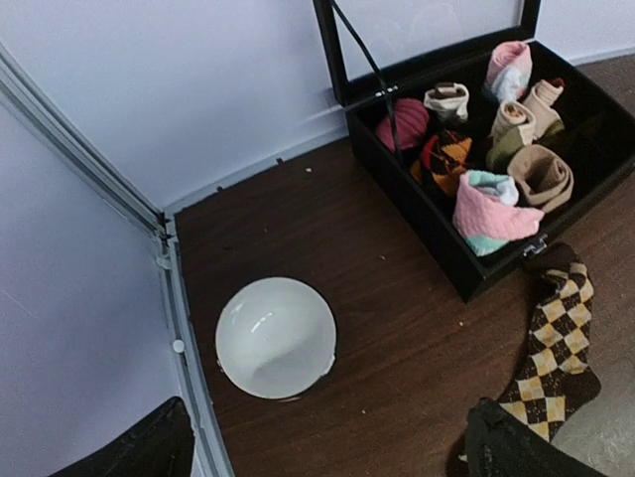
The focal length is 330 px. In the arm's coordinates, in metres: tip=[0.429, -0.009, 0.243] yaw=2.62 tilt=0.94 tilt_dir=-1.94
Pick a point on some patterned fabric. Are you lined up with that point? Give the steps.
Patterned fabric: at (539, 397)
Going straight down, the gripper lands at: (378, 416)
Gap right in the picture ≈ 0.160 m
Gap up in the picture ≈ 0.000 m
Picture right, in the arm's axes = (cos(yaw), sin(yaw)) = (cos(2.62), sin(2.62)) = (-0.867, 0.498)
Picture up, in the arm's axes = (-sin(yaw), cos(yaw)) = (-0.498, -0.867)
Move = gap right · picture right + gap up · picture up = 0.160 · (-0.867, 0.498) + 0.000 · (-0.498, -0.867) = (-0.139, 0.080) m
New position = tip + move = (0.429, -0.009) + (-0.139, 0.080) = (0.290, 0.071) m
Length of the move = √((-0.139)² + 0.080²) = 0.160 m
Lined up (within 0.02 m)? 0.160 ≥ 0.02, so no
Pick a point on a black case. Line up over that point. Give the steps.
Black case: at (587, 138)
Going straight down, the gripper lands at: (378, 416)
Gap right in the picture ≈ 0.299 m
Gap up in the picture ≈ 0.279 m
Picture right, in the arm's axes = (cos(yaw), sin(yaw)) = (cos(2.62), sin(2.62)) = (-0.867, 0.498)
Picture up, in the arm's axes = (-sin(yaw), cos(yaw)) = (-0.498, -0.867)
Move = gap right · picture right + gap up · picture up = 0.299 · (-0.867, 0.498) + 0.279 · (-0.498, -0.867) = (-0.398, -0.093) m
New position = tip + move = (0.429, -0.009) + (-0.398, -0.093) = (0.031, -0.102) m
Length of the move = √((-0.398)² + (-0.093)²) = 0.409 m
Lined up before the move (within 0.02 m)? 0.409 ≥ 0.02, so no
